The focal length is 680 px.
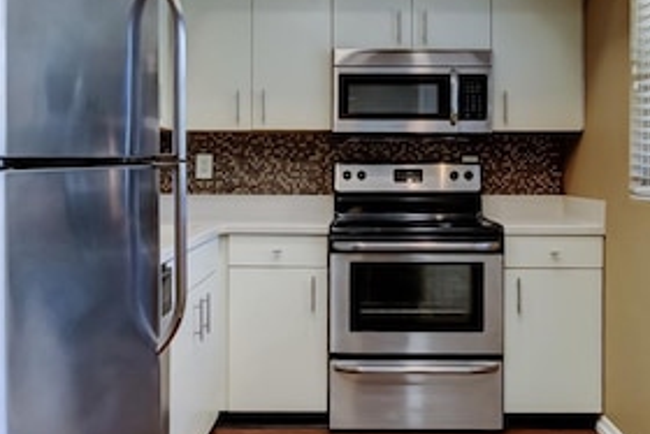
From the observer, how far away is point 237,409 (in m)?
3.12

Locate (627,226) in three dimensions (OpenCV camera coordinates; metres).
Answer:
(1.20, 0.03, 2.63)

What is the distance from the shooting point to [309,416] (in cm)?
315

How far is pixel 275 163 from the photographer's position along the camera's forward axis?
11.7ft

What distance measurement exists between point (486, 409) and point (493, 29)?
174cm

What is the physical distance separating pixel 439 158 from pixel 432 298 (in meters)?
0.80

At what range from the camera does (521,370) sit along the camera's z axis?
9.79 feet

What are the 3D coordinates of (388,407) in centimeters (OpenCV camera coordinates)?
(29, 80, 301)

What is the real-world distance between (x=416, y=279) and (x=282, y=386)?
75cm

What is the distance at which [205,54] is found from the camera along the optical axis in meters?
3.27

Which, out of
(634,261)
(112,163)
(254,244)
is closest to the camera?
(112,163)

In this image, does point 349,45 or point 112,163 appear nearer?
point 112,163

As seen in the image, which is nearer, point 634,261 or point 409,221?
point 634,261

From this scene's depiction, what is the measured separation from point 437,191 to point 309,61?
90 cm

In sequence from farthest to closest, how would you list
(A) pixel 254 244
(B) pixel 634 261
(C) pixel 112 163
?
(A) pixel 254 244 → (B) pixel 634 261 → (C) pixel 112 163

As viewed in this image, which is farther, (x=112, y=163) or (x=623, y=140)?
(x=623, y=140)

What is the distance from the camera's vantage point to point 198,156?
3.57 m

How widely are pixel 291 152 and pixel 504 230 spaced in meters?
1.20

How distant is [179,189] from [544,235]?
1.90 metres

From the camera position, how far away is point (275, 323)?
3070 millimetres

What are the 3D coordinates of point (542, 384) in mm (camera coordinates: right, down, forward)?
(948, 713, 2979)

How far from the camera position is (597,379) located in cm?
295

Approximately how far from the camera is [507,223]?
297cm
